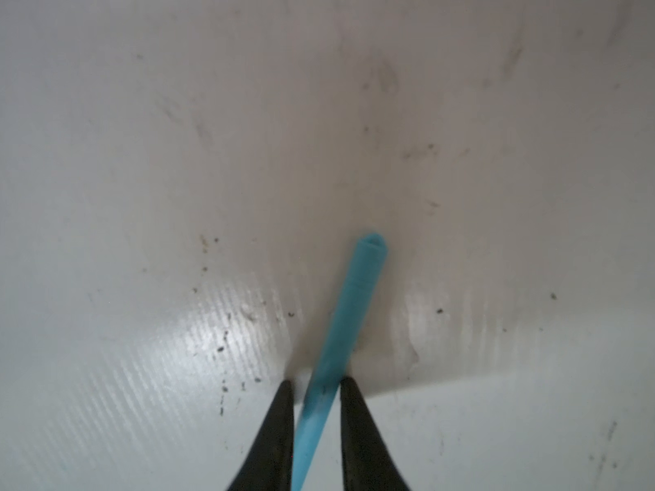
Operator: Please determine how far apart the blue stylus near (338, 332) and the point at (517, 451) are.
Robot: About 8.6 centimeters.
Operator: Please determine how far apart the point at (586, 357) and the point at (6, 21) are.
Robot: About 18.2 centimeters.
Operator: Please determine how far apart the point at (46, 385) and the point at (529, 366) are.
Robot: About 16.3 centimeters.
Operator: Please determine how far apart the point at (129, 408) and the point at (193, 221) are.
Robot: About 7.1 centimeters.
